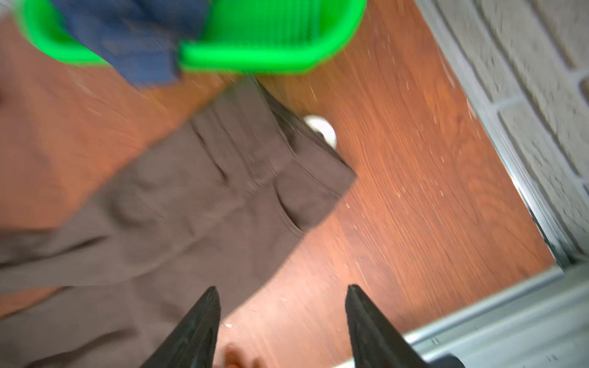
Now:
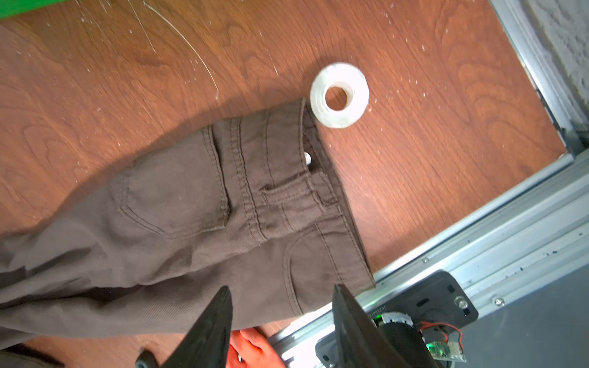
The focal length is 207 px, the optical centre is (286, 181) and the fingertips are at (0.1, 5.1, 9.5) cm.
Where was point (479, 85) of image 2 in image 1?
[484, 196]
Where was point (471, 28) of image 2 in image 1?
[478, 155]
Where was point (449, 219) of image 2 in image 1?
[459, 303]
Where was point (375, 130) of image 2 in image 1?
[401, 212]
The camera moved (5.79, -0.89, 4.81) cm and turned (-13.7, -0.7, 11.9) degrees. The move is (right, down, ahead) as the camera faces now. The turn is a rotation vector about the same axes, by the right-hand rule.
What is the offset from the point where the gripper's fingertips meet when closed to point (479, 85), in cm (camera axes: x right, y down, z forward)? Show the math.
Same point in image 1: (484, 196)
Lens distortion: small, but non-square pixels can throw off triangulation
Depth: about 20.2 cm
Right of the camera: about 18.9 cm
Down from the camera: about -8.8 cm
Offset = (right, down, depth) - fingertips = (18.9, -8.8, 20.2) - (0.1, 5.1, 9.5) = (18.8, -13.9, 10.7) cm
Would closing now pinch that exact spot? no
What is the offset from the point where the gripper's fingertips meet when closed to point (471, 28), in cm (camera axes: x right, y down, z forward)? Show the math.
Same point in image 1: (478, 155)
Lens distortion: small, but non-square pixels can throw off triangulation
Depth: about 19.2 cm
Right of the camera: about 17.3 cm
Down from the camera: about -13.3 cm
Offset = (right, down, depth) - fingertips = (17.3, -13.3, 19.2) - (0.1, 5.1, 9.5) = (17.2, -18.4, 9.7) cm
Would closing now pinch that exact spot? no
